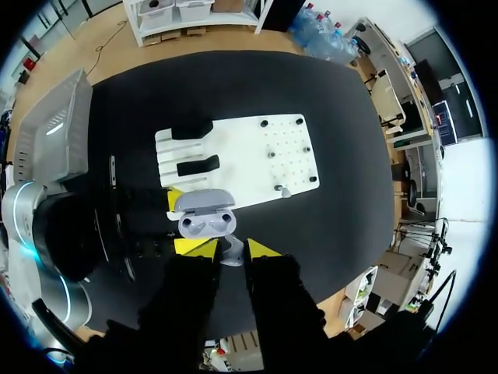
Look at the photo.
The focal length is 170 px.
Of pixel (334, 107) and pixel (220, 109), which lies nearer to the camera?
pixel (220, 109)

What depth does the camera see pixel (289, 47) at? Give it in inches. Digits only.
46.8

If I'm looking through this camera, how far away is pixel (117, 146)? Give it in inches. Digits only.
9.6

Distance from camera to pixel (283, 214): does it exceed 28in?
No.

What's the depth to pixel (264, 43)? Give it in inches. Digits only.
44.9

